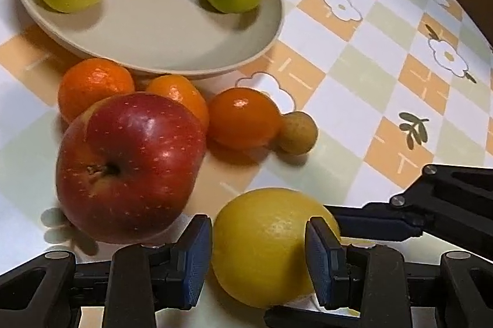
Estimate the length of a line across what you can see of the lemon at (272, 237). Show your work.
Actual size ≈ 5.5 cm
Edge pixels: (241, 302), (295, 190)
Apparent size = sqrt((295 - 241)^2 + (302 - 190)^2) = 124 px
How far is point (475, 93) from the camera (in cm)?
42.3
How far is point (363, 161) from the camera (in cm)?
29.4
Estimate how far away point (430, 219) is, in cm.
19.8
